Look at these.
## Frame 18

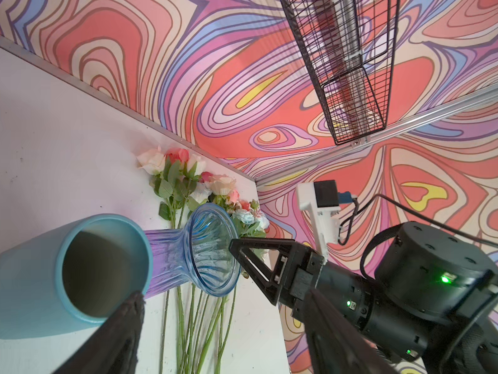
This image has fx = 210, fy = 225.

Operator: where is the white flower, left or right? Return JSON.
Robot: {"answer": "left"}
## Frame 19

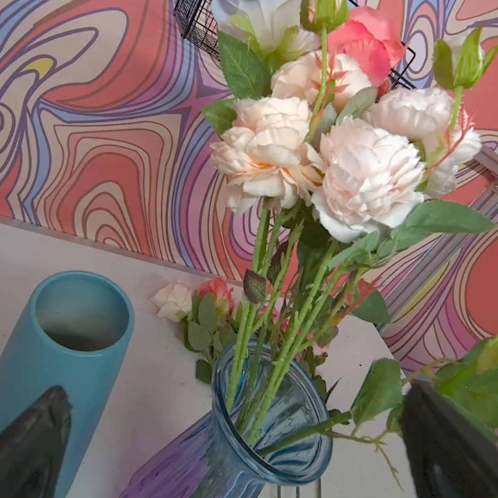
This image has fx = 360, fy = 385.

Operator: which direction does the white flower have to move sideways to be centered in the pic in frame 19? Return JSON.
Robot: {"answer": "left"}
